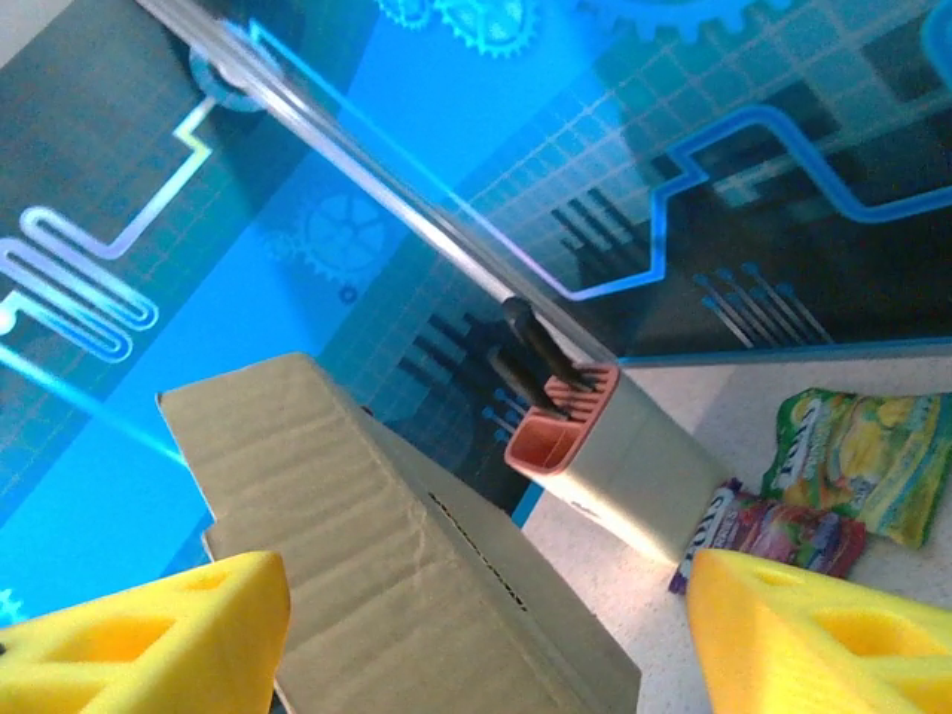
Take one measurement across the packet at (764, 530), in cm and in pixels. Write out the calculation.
Physical size ≈ 14.5 cm
Edges: (693, 537), (856, 521)
Size in the image = √((856 - 693)² + (537 - 521)²) = 164 px
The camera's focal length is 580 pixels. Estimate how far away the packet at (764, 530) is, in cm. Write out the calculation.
Distance from the camera = focal length × physical size / size in the image = 580 × 14.5 / 164 = 51.3 cm
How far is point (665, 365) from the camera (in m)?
0.899
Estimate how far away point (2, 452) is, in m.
0.721
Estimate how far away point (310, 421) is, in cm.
18.9
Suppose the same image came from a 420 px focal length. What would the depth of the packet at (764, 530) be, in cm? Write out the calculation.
Distance from the camera = focal length × physical size / size in the image = 420 × 14.5 / 164 = 37.1 cm
